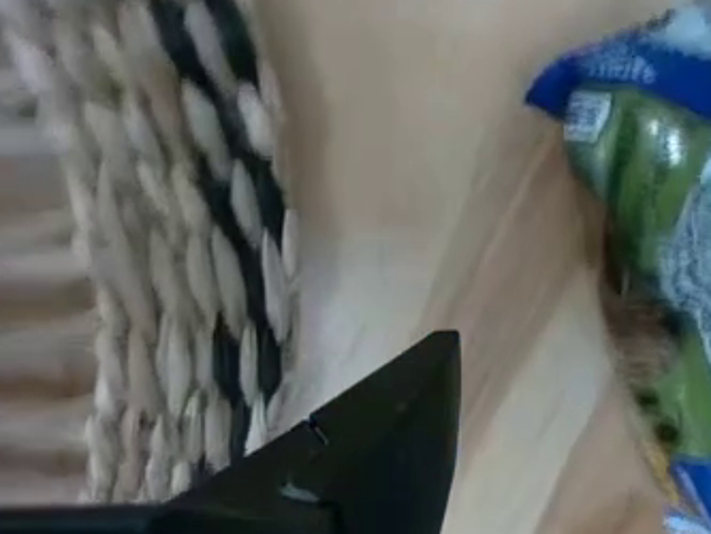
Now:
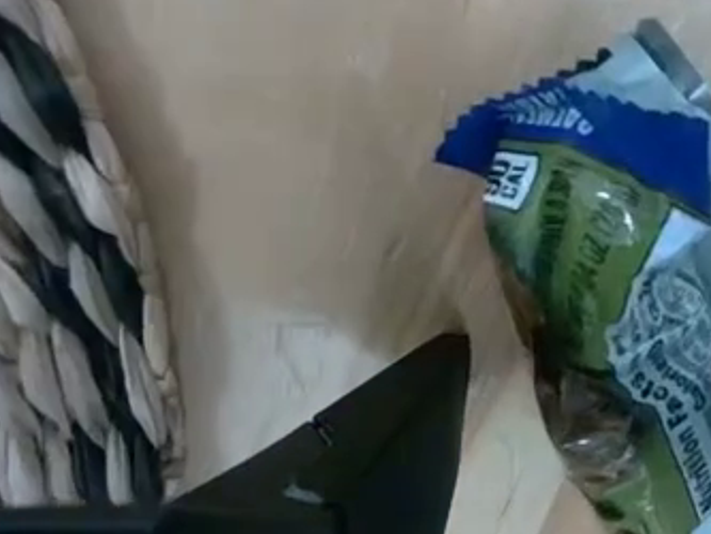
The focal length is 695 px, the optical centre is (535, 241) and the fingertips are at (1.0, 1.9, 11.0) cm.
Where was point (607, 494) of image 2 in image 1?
[649, 385]
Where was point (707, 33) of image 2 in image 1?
out of view
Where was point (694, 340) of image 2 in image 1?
out of view
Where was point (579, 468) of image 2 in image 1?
[627, 352]
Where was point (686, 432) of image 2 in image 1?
out of view
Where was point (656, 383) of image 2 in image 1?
[691, 296]
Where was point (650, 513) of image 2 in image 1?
[683, 402]
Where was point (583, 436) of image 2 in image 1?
[632, 324]
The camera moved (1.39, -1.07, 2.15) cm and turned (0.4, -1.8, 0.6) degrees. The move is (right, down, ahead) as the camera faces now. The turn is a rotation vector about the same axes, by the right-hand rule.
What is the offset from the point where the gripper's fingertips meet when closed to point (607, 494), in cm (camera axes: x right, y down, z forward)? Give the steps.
In image 1: (649, 385)
Lens distortion: small
With the camera's turn undone = (649, 385) rotated by (-0.4, 1.8, -0.6) degrees = (673, 390)
Disparity in y = 390 - 494 = -104 px
Pixels from centre = 390 - 241 = 149 px
Depth = (focal length · move down - pixels from centre · move ahead) / disparity = (695 · (-1.07) - 149 · 2.15) / (-104) = (-743.65 - 320.35) / (-104) = -1064 / (-104) = 10.2 cm
Right of the camera = (x - centre x) · depth / focal length = (607 - 535) · 10.2 / 695 = 1.1 cm
Down from the camera = (y - centre y) · depth / focal length = (494 - 241) · 10.2 / 695 = 3.7 cm
From the fingertips = (right, down, depth) - fingertips = (1.1, 3.7, 10.2) - (1.0, 1.9, 11.0) = (0.1, 1.8, -0.8) cm
Between the fingers? maybe
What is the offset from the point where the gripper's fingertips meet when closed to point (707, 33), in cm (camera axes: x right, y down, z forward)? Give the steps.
In image 1: out of view, so can't triangulate
Depth by eye ≈ 9.3 cm
Right of the camera = (x - centre x) · depth / focal length = (707 - 535) · 9.3 / 695 = 2.3 cm
Down from the camera = (y - centre y) · depth / focal length = (33 - 241) · 9.3 / 695 = -2.8 cm
From the fingertips = (right, down, depth) - fingertips = (2.3, -2.8, 9.3) - (1.0, 1.9, 11.0) = (1.3, -4.7, -1.7) cm
Between the fingers? no
